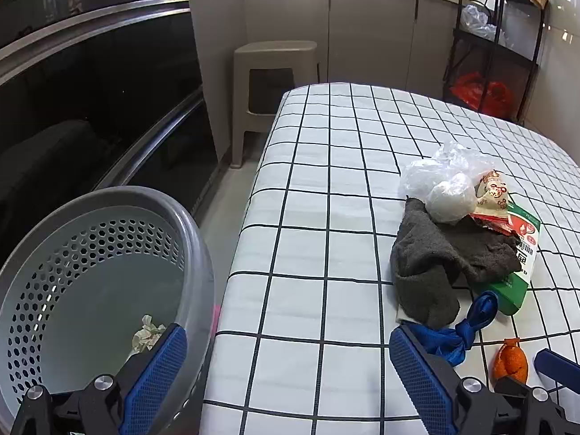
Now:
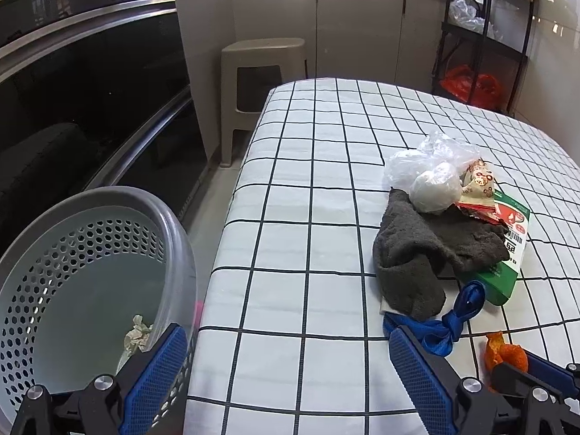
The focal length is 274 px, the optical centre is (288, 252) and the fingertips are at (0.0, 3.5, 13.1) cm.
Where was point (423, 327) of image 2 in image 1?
[437, 335]
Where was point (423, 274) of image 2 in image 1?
[440, 284]
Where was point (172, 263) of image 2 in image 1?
[191, 266]
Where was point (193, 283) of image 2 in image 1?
[211, 286]
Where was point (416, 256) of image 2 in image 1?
[433, 266]
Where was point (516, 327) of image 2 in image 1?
[524, 337]
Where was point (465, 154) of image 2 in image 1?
[480, 165]
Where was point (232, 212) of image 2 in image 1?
[250, 216]
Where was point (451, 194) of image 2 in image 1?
[466, 205]
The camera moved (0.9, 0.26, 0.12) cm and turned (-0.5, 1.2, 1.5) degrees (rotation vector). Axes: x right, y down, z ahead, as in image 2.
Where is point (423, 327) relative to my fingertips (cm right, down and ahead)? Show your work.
Match in image 1: (437, 335)
Lens distortion: too large to triangulate
Estimated depth ≈ 14.4 cm
Right of the camera ≈ 8.0 cm
Down from the camera ≈ 4.4 cm
From the fingertips = (right, down, depth) - fingertips = (8.0, 4.4, 14.4) - (0.0, 3.5, 13.1) = (8.0, 0.9, 1.3) cm
Between the fingers? no
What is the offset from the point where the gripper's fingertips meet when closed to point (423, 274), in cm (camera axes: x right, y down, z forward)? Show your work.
Match in image 1: (440, 284)
Lens distortion: too large to triangulate
Estimated depth ≈ 15.0 cm
Right of the camera ≈ 8.1 cm
Down from the camera ≈ 1.3 cm
From the fingertips = (right, down, depth) - fingertips = (8.1, 1.3, 15.0) - (0.0, 3.5, 13.1) = (8.1, -2.2, 1.9) cm
Between the fingers? no
